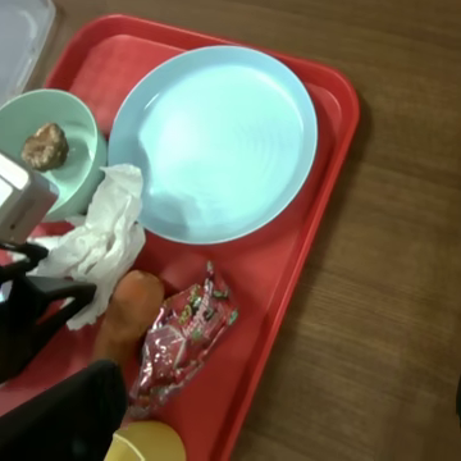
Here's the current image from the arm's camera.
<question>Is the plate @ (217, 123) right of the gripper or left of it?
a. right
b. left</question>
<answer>b</answer>
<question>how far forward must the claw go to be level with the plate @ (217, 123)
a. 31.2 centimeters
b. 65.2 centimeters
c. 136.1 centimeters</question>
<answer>a</answer>
